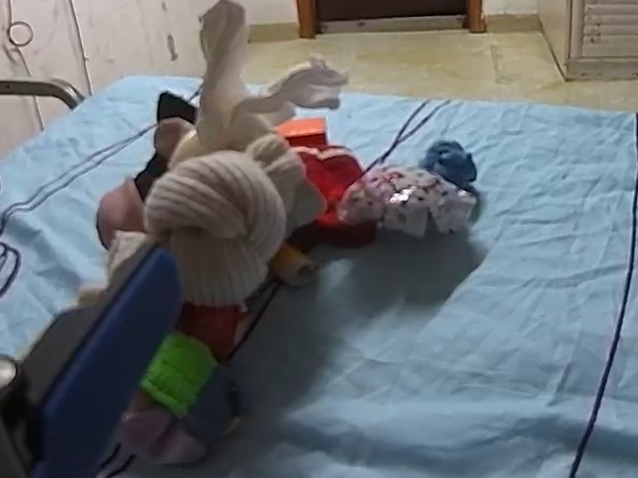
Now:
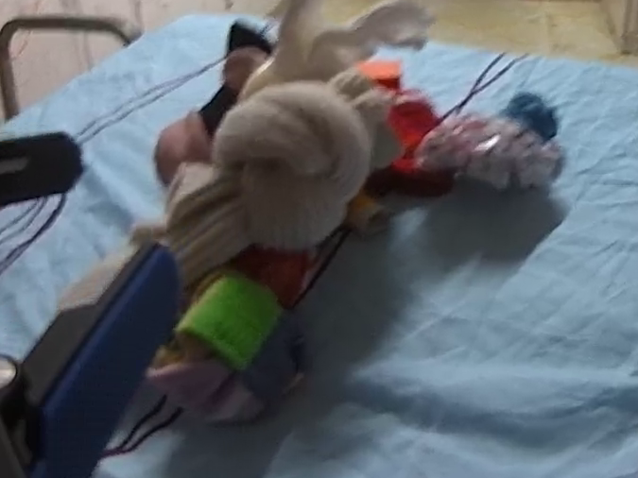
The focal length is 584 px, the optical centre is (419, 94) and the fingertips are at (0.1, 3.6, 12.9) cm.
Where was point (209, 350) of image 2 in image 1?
[151, 400]
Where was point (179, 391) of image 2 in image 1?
[130, 438]
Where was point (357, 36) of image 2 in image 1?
[274, 101]
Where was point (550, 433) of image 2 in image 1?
[470, 462]
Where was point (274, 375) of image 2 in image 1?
[212, 421]
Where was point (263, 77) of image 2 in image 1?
[189, 145]
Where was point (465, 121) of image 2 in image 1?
[384, 173]
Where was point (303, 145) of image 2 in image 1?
[221, 212]
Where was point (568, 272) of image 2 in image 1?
[486, 311]
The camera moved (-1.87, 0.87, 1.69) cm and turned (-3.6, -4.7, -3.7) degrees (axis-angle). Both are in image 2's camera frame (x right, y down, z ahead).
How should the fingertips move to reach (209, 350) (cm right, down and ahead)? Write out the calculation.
Same point in image 1: (151, 400)
Lens distortion: too large to triangulate
Estimated depth ~ 16.8 cm
Right of the camera ~ -6.8 cm
Down from the camera ~ 8.4 cm
From the fingertips = (right, down, depth) - fingertips = (-6.8, 8.4, 16.8) - (0.1, 3.6, 12.9) = (-6.9, 4.8, 3.9) cm
Between the fingers? no
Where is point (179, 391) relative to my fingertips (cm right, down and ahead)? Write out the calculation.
Same point in image 1: (130, 438)
Lens distortion: too large to triangulate
Estimated depth ~ 16.2 cm
Right of the camera ~ -7.9 cm
Down from the camera ~ 9.8 cm
From the fingertips = (right, down, depth) - fingertips = (-7.9, 9.8, 16.2) - (0.1, 3.6, 12.9) = (-8.0, 6.2, 3.3) cm
Between the fingers? no
